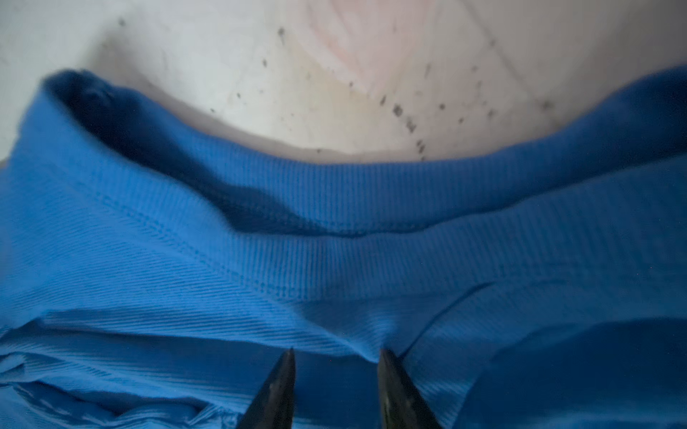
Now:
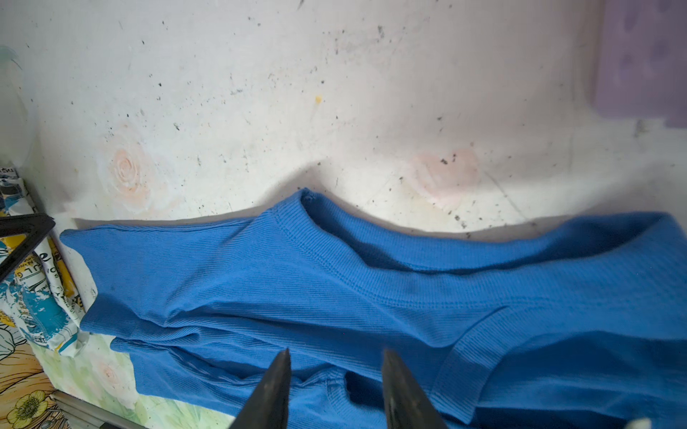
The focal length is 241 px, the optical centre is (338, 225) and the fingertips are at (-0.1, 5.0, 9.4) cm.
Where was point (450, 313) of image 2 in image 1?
[396, 302]
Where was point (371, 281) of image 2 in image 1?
[250, 259]
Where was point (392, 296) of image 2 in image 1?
[293, 284]
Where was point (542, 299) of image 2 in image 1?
[561, 263]
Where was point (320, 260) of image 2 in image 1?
[156, 227]
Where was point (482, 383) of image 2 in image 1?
[453, 417]
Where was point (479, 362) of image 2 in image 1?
[446, 381]
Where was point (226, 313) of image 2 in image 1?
[63, 329]
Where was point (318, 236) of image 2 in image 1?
[132, 179]
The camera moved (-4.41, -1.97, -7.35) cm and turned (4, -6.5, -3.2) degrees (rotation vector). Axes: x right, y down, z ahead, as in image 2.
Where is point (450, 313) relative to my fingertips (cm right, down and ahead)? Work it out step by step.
Same point in image 1: (396, 302)
Lens distortion: small
Without the rotation = (396, 302) rotated by (-4, 6.5, 3.2) degrees = (423, 328)
Parallax in x = 423 - 450 = -27 px
Pixels from centre = 423 - 338 = 85 px
Depth = (focal length * move right - pixels from centre * move ahead) / parallax = (241 * (-4.41) - 85 * (-7.35)) / (-27) = (-1062.81 - (-624.75)) / (-27) = -438.06 / (-27) = 16.2 cm
Right of the camera: about 7.5 cm
Down from the camera: about 5.5 cm
From the fingertips = (right, down, depth) - fingertips = (7.5, 5.5, 16.2) - (-0.1, 5.0, 9.4) = (7.6, 0.5, 6.8) cm
Between the fingers? no
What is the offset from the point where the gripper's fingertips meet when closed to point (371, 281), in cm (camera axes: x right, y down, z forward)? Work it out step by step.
Same point in image 1: (250, 259)
Lens distortion: small
Without the rotation = (250, 259) rotated by (-4, 6.5, 3.2) degrees = (277, 271)
Parallax in x = 277 - 371 = -94 px
Pixels from centre = 277 - 338 = -61 px
Depth = (focal length * move right - pixels from centre * move ahead) / parallax = (241 * (-4.41) - (-61) * (-7.35)) / (-94) = (-1062.81 - 448.35) / (-94) = -1511.16 / (-94) = 16.1 cm
Right of the camera: about 2.3 cm
Down from the camera: about 3.5 cm
From the fingertips = (right, down, depth) - fingertips = (2.3, 3.5, 16.1) - (-0.1, 5.0, 9.4) = (2.4, -1.5, 6.7) cm
Between the fingers? no
